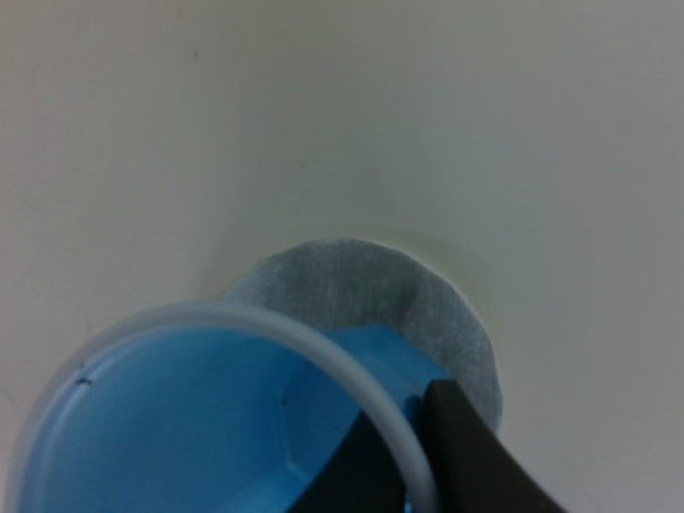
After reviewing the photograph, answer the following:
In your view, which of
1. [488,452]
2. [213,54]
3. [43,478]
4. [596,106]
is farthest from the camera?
[213,54]

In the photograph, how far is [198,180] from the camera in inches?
7.45

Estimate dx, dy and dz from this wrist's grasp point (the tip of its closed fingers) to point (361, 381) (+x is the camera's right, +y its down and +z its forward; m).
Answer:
(-0.008, -0.002, 0.038)

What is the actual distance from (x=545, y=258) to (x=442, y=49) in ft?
0.21

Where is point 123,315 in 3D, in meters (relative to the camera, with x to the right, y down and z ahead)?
(-0.065, 0.018, 0.196)

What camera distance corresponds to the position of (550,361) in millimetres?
170

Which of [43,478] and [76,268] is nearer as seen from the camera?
[43,478]

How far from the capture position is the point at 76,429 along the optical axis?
0.503 feet

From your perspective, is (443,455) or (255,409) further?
(255,409)

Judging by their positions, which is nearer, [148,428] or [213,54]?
[148,428]

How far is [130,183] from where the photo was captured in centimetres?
19.4

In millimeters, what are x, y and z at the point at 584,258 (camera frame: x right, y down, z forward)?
(64, 1, 168)

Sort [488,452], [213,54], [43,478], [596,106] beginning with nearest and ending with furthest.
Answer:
[488,452], [43,478], [596,106], [213,54]

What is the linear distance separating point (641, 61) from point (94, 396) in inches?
6.38

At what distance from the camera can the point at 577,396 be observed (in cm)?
16.9

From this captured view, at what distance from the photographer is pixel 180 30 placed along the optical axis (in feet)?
0.62

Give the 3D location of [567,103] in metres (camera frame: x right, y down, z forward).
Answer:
(0.059, -0.040, 0.167)

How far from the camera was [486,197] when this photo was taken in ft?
0.57

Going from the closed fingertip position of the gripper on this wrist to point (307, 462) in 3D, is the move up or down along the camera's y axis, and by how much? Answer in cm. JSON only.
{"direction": "down", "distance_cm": 2.2}

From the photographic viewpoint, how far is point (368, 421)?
0.10m

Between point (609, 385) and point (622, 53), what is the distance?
0.284 ft

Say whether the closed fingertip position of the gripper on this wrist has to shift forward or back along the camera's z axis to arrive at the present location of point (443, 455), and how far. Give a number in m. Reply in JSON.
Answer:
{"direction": "back", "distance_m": 0.029}

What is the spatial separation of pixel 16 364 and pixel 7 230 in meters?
0.04

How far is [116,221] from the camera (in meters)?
0.20

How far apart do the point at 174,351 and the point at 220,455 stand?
0.03 m

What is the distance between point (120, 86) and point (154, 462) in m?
0.11

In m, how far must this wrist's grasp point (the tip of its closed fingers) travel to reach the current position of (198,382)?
0.06
